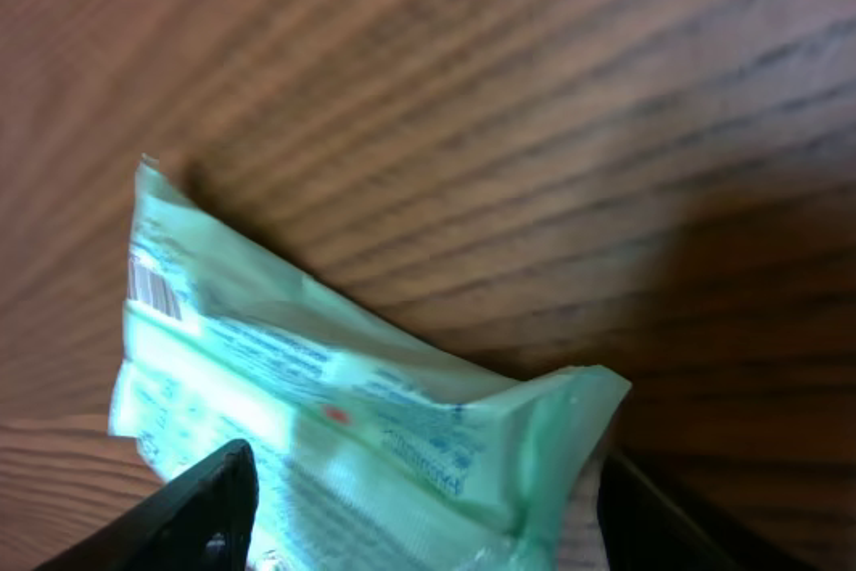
Compute the left/right, up/down and forward/back components of the move to the teal packet located at x=420, y=451, in the hand frame. Report lengths in millimeters.
Answer:
1 to the left, 1 up and 4 forward
